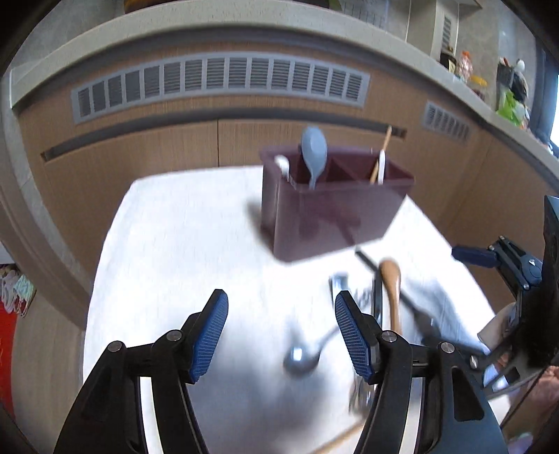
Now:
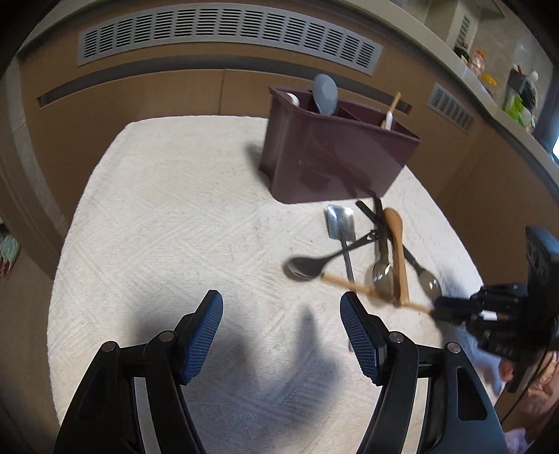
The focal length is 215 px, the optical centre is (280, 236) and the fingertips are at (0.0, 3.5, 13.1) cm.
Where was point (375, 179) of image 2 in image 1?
[371, 226]
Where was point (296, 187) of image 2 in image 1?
[295, 245]
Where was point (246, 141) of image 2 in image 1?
[246, 198]
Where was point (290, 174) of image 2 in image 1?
[289, 236]
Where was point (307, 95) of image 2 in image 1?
[297, 155]
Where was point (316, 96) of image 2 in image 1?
[305, 154]
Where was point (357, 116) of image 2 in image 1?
[349, 167]
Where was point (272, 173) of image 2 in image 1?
[272, 234]
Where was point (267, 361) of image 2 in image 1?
[271, 395]
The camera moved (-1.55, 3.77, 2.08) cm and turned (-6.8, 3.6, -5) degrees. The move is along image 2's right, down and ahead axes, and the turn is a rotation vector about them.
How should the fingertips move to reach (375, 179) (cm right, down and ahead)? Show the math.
In image 1: (371, 226)
Lens distortion: too large to triangulate
Estimated depth ≈ 24.5 cm
Right of the camera ≈ 11.9 cm
Down from the camera ≈ -7.1 cm
Offset = (right, down, depth) − fingertips = (11.9, -7.1, 24.5) − (0.0, 3.5, 13.1) = (11.9, -10.6, 11.4) cm
Between the fingers? no
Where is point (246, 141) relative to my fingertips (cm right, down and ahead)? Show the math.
In image 1: (246, 198)
Lens distortion: too large to triangulate
Estimated depth ≈ 29.5 cm
Right of the camera ≈ -4.9 cm
Down from the camera ≈ -14.1 cm
Offset = (right, down, depth) − fingertips = (-4.9, -14.1, 29.5) − (0.0, 3.5, 13.1) = (-4.9, -17.6, 16.4) cm
Between the fingers? no
